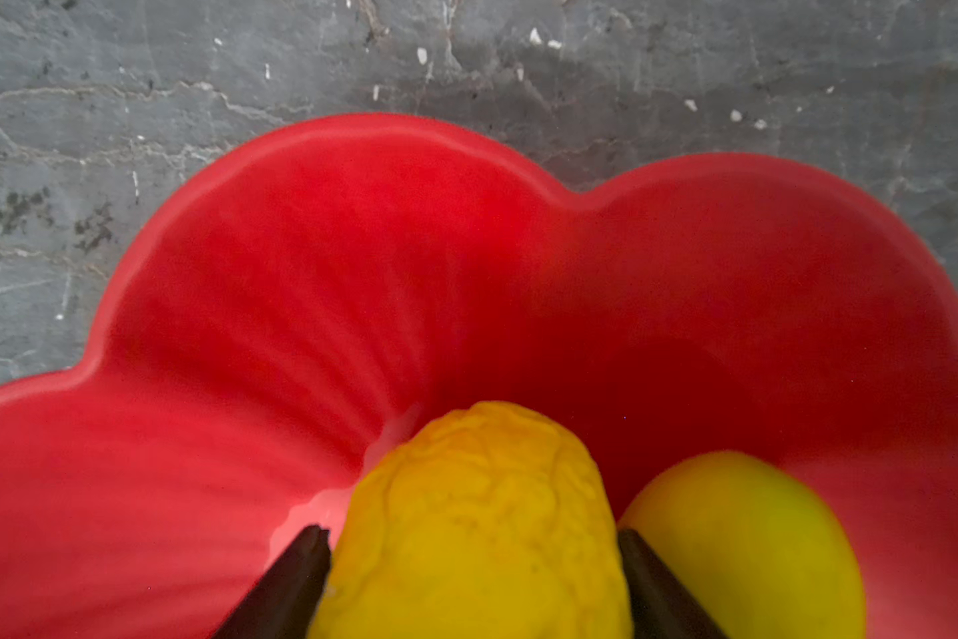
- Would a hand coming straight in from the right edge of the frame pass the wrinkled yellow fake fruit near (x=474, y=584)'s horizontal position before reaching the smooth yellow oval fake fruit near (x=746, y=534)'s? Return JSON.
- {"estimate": "no"}
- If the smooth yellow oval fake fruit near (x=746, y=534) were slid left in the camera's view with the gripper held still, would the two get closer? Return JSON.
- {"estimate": "yes"}
